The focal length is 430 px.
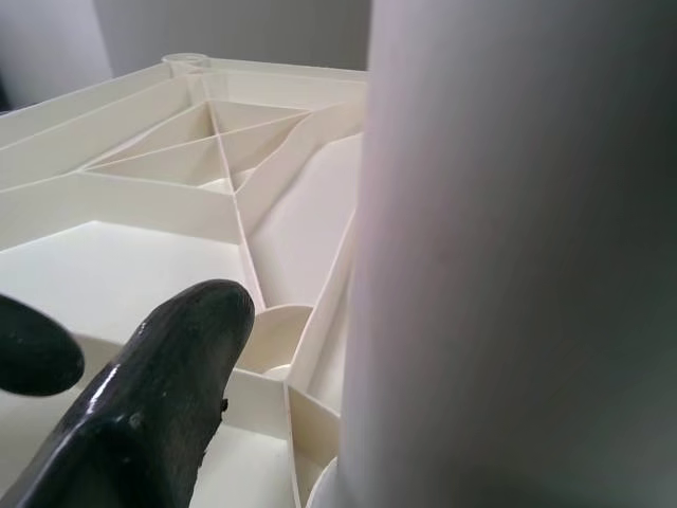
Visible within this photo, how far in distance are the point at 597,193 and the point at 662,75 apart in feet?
0.039

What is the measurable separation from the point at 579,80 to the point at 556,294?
0.024 meters

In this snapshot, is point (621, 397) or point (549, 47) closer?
point (549, 47)

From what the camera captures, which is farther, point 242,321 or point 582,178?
point 242,321

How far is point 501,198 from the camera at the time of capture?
4.7 centimetres

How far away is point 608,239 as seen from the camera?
0.046 meters

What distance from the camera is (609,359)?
0.057 metres

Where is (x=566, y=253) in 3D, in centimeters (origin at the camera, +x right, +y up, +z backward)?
(2.6, 0.0, -4.8)

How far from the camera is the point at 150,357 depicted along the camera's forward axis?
0.065m

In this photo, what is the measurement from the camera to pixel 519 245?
48 millimetres

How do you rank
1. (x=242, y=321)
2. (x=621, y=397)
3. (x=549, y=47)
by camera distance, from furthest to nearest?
(x=242, y=321), (x=621, y=397), (x=549, y=47)

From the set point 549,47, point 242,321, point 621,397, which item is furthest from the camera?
point 242,321

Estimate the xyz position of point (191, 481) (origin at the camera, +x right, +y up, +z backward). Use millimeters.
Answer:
(-22, -35, -65)

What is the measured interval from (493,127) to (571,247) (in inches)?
0.64

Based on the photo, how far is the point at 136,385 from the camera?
0.198 ft

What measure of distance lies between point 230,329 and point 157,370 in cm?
2.1

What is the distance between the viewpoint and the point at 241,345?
0.089 metres

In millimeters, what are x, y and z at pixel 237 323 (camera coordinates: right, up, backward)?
(-20, -15, -86)

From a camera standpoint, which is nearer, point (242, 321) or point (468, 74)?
point (468, 74)

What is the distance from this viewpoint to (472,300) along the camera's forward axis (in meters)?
0.054

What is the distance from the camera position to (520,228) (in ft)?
0.156

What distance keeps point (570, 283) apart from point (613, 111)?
0.019m

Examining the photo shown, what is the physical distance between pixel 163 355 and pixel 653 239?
0.066m
